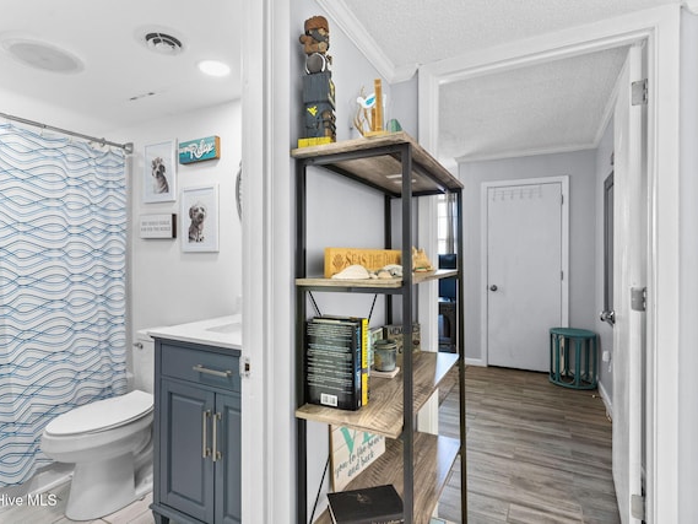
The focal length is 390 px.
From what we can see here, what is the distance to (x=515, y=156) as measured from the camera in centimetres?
427

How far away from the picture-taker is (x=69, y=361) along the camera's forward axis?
7.64 ft

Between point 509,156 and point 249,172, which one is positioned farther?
point 509,156

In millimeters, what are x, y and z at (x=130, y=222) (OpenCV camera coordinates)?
(-1569, -281, 2762)

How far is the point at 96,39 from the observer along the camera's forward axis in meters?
1.79

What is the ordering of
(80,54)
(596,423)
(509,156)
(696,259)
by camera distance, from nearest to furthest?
(696,259) < (80,54) < (596,423) < (509,156)

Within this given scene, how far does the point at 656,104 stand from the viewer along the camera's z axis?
1484 mm

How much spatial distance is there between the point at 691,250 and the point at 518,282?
2.93 meters

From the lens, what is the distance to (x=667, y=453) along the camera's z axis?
1.46 meters

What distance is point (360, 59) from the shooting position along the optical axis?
1.63 m

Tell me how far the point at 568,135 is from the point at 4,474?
4.66m

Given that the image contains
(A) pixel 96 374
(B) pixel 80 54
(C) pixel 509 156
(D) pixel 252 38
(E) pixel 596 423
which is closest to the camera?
(D) pixel 252 38

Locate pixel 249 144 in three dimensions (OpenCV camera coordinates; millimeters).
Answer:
(-297, -351, 1159)

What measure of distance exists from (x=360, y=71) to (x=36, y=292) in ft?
6.97

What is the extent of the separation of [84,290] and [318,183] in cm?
196

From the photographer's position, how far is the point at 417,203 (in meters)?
1.98

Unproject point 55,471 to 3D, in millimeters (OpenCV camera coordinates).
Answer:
(-1711, 1224, 2231)

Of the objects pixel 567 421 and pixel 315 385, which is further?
pixel 567 421

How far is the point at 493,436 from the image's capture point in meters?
2.71

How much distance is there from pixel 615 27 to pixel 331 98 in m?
1.22

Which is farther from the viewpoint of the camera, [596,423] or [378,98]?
[596,423]

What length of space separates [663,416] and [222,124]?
261cm

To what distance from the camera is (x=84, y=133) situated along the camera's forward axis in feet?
9.42
